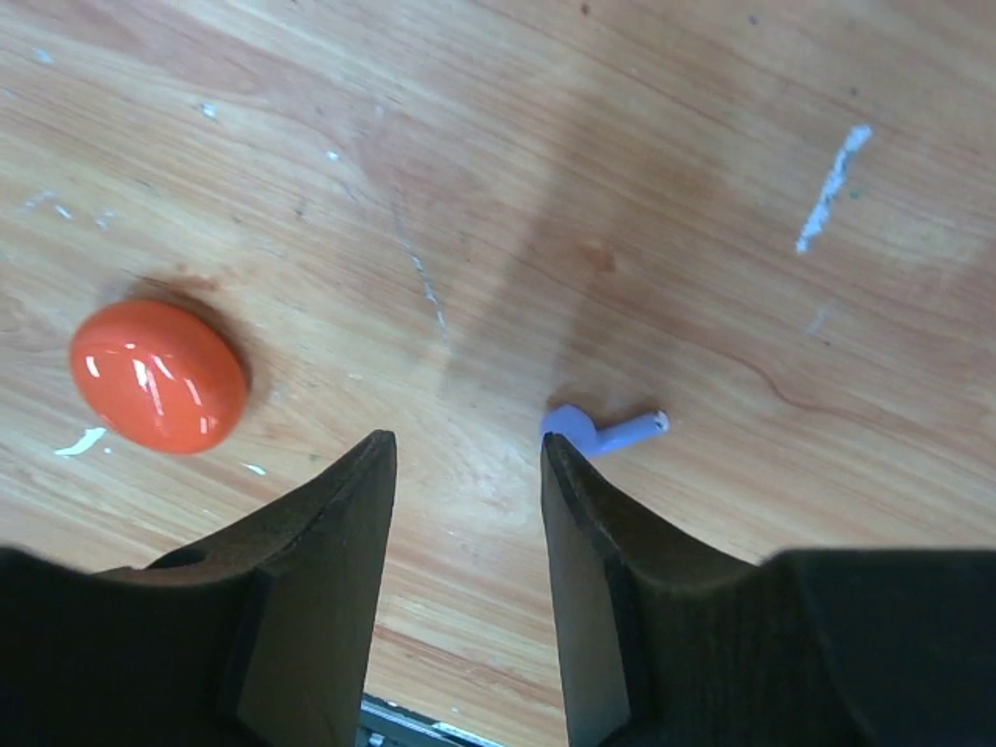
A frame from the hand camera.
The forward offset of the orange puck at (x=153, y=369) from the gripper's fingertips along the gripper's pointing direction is 2.1 centimetres.
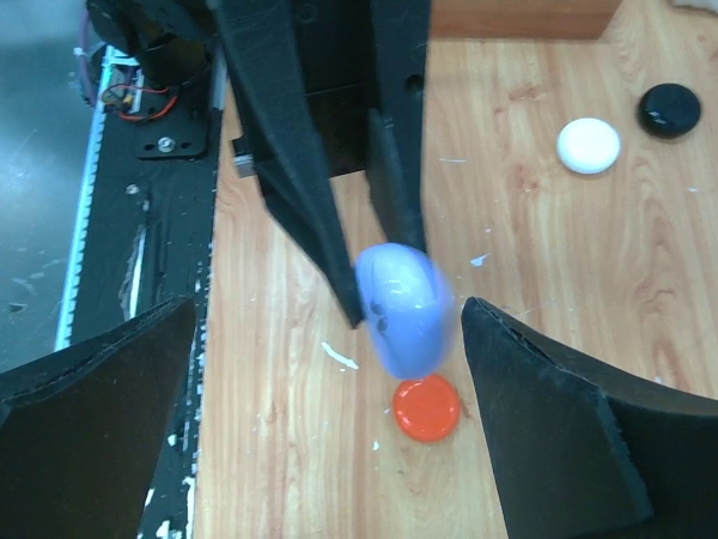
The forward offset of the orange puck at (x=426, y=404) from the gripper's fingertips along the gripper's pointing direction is 5.0 centimetres.
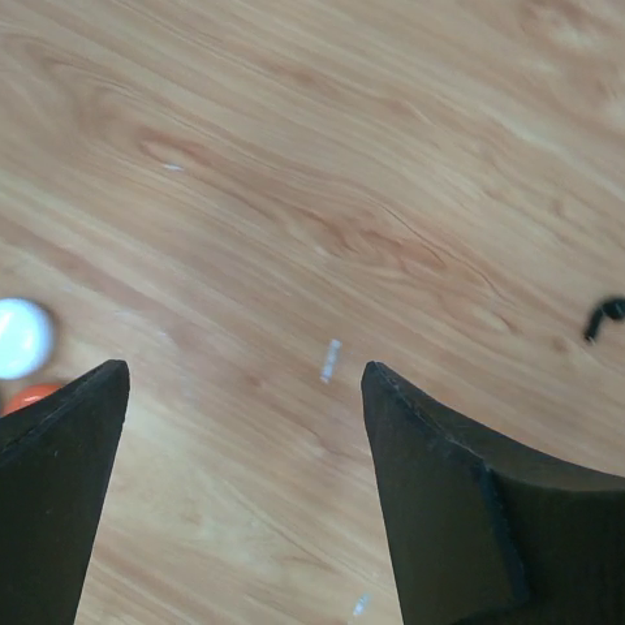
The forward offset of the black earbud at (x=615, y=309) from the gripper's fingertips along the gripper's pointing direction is 11.0 centimetres.
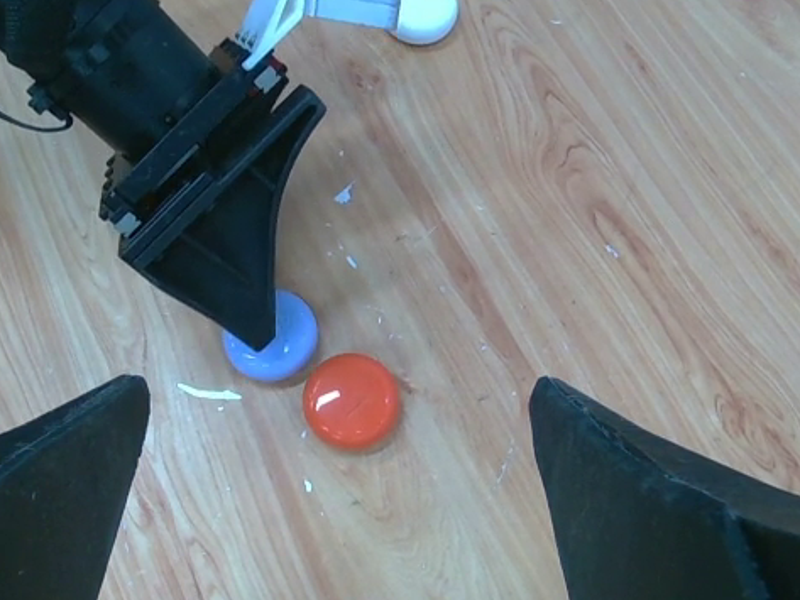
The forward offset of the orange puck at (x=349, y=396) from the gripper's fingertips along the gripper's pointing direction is 9.9 centimetres.
